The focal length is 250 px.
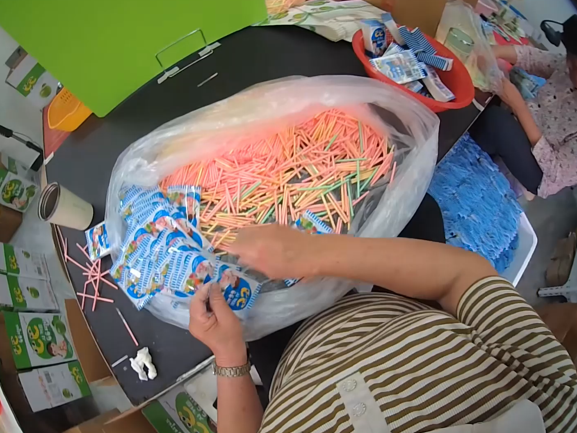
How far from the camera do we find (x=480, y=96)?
511 mm

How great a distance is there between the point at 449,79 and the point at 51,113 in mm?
1161

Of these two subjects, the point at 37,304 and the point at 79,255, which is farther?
the point at 37,304

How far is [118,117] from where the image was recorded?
0.557 m

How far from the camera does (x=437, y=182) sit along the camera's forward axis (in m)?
0.606

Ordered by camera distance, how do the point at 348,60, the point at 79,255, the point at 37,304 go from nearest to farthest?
the point at 79,255 < the point at 348,60 < the point at 37,304

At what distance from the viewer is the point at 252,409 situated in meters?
0.282

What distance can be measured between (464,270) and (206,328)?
13.18 inches

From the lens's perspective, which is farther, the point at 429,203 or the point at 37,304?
the point at 37,304

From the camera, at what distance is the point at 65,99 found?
1.754ft

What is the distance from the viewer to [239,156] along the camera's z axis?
1.454 ft

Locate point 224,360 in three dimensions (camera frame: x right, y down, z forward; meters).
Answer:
(-0.085, 0.202, 0.302)

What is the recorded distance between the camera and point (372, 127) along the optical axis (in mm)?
459

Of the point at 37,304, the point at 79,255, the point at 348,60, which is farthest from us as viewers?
the point at 37,304

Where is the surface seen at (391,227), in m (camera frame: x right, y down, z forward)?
(0.151, 0.015, 0.348)

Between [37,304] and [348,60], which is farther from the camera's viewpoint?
[37,304]

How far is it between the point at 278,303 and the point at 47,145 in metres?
0.942

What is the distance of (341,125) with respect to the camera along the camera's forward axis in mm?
457

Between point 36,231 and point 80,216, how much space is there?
1580 millimetres

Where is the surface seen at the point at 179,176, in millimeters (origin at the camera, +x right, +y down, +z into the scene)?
(-205, -78, 444)

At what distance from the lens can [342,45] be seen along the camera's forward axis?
567 millimetres

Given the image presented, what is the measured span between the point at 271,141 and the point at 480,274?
1.318ft

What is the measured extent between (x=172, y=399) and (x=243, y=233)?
28.48 inches
